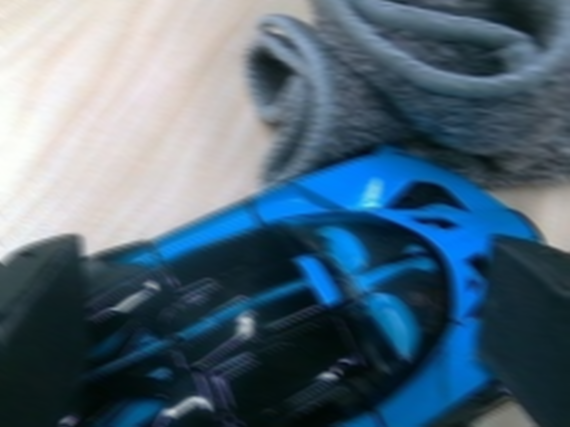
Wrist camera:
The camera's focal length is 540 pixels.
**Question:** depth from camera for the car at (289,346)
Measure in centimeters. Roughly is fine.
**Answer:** about 9 centimetres

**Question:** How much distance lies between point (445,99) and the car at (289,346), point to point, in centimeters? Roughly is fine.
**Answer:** about 7 centimetres

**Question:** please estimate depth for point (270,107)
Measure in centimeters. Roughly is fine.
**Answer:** about 17 centimetres

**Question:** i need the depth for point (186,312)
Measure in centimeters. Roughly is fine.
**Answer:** about 9 centimetres

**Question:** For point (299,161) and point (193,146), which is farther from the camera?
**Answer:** point (193,146)

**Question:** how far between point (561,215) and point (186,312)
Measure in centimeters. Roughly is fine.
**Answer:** about 12 centimetres

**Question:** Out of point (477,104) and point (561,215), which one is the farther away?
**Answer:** point (561,215)

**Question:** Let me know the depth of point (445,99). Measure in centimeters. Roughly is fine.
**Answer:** about 13 centimetres

